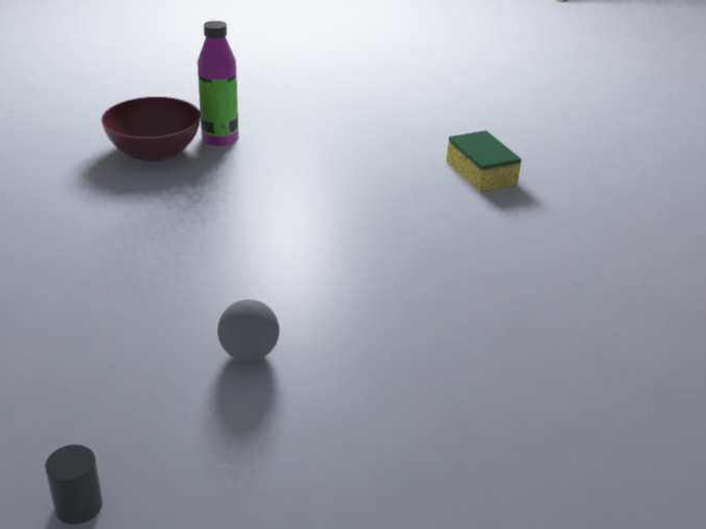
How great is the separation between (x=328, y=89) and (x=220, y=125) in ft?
0.795

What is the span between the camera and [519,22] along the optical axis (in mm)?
1628

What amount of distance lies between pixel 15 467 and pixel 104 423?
8.0cm

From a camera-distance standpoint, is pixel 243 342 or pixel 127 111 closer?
pixel 243 342

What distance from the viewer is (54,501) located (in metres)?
0.658

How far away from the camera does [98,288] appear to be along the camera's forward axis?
91.2 centimetres

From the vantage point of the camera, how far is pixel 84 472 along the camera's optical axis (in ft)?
2.113

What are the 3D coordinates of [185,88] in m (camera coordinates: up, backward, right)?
(0.263, -1.337, -0.251)

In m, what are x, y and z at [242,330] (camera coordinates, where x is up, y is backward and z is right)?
(-0.058, -0.793, -0.098)

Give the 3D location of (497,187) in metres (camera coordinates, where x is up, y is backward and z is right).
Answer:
(0.095, -1.114, 0.177)

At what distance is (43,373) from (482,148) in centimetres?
59.8

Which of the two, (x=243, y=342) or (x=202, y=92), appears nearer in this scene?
(x=243, y=342)

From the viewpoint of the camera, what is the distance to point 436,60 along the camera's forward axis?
4.803 ft

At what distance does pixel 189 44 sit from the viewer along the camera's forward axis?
148.7 cm

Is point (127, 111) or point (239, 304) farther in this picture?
point (127, 111)

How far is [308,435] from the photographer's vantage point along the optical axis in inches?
29.68

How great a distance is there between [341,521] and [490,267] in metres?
0.383

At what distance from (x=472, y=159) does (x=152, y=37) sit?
680 mm

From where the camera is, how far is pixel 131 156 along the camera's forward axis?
1128 millimetres

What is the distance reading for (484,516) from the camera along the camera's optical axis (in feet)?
2.268

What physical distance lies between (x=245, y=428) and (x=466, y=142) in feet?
1.755
